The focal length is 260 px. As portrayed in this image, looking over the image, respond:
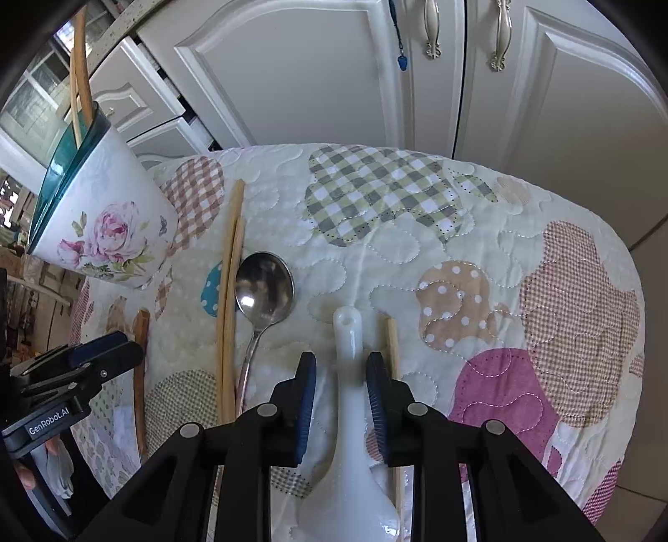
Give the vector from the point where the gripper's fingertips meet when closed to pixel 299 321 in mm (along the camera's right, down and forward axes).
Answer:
(-22, -22, 12)

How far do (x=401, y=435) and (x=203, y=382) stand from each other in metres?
0.128

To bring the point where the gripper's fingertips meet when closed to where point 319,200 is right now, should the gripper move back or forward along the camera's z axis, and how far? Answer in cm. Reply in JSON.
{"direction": "forward", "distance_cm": 3.3}

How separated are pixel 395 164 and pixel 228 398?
7.23 inches

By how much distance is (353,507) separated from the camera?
3.71 inches

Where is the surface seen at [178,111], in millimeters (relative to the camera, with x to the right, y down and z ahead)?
(-287, -336, 309)

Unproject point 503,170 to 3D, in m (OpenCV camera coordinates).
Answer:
(0.256, -0.193, 0.301)

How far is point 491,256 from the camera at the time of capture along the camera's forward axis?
0.420 ft

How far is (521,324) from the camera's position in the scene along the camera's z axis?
0.374 feet

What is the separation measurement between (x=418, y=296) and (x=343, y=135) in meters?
0.335

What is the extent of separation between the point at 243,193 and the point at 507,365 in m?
0.213

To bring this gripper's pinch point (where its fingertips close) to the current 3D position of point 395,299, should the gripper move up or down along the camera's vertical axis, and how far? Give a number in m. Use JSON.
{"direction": "up", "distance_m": 0.034}

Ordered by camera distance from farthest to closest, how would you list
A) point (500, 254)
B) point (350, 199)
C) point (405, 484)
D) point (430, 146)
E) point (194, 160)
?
point (430, 146) → point (194, 160) → point (350, 199) → point (500, 254) → point (405, 484)

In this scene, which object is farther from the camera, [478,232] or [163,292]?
[163,292]

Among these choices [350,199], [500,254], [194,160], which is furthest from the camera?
[194,160]

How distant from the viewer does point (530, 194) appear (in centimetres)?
13.2

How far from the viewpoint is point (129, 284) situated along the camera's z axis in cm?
17.4

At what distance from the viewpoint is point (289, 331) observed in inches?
5.55

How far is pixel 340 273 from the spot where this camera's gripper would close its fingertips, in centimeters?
5.1

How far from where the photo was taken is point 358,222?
0.151m

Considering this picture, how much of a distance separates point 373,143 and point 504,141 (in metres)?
0.202

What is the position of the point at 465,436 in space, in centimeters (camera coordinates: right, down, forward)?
(4.2, 4.6, 6.7)

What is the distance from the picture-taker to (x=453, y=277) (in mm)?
130

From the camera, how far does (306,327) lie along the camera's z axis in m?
0.140

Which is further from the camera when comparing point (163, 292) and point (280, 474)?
point (163, 292)

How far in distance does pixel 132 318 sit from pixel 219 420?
0.131 meters

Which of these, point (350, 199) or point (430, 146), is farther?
point (430, 146)
